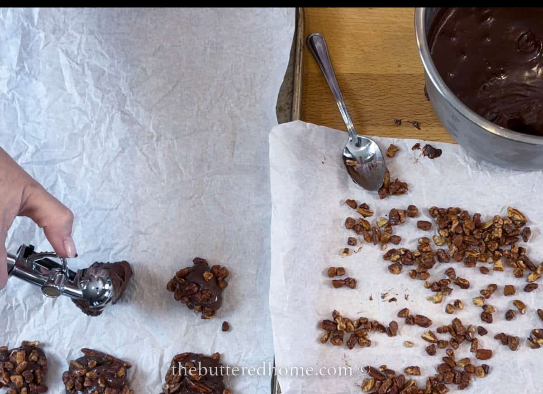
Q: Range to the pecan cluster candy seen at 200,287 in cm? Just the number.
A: 79.6
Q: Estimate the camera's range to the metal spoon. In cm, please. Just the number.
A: 80.6
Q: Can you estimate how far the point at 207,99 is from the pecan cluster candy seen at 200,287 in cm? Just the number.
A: 19.3
